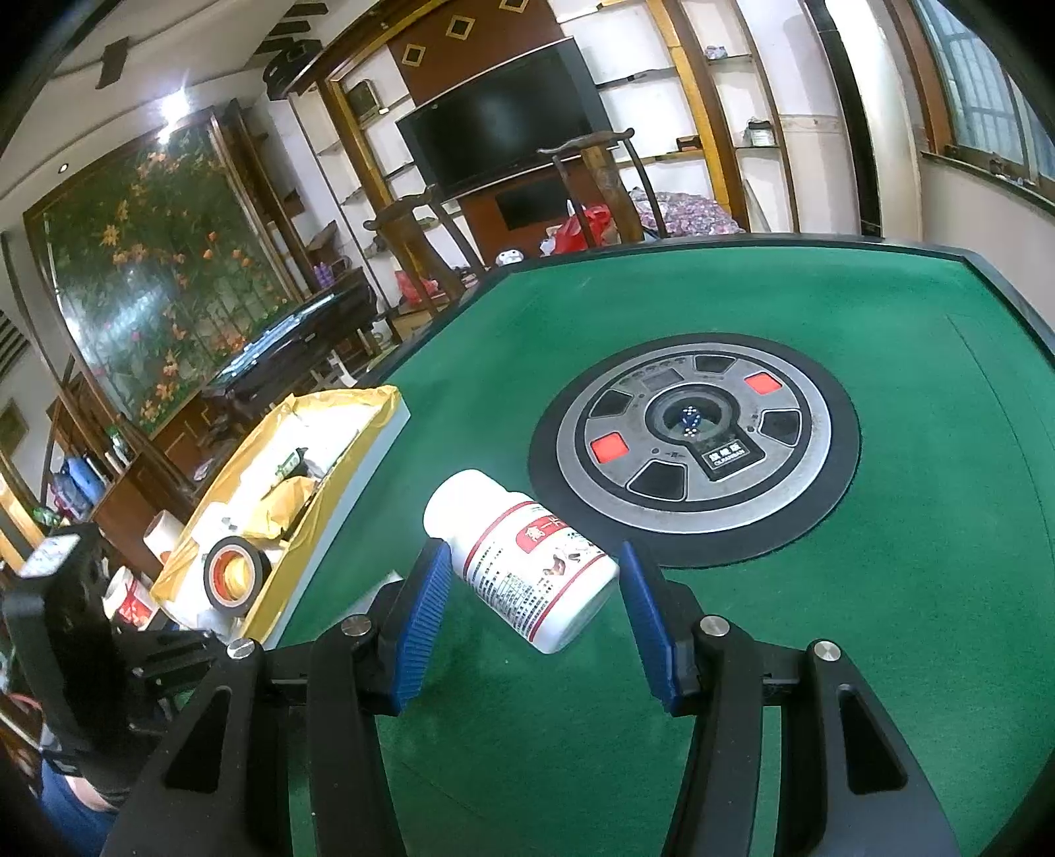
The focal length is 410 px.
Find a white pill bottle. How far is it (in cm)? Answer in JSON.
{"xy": [521, 554], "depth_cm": 10.6}
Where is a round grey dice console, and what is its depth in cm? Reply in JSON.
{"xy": [693, 449], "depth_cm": 23.6}
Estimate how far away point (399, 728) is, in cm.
16.3
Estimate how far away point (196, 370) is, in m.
2.12
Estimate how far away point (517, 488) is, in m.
0.27
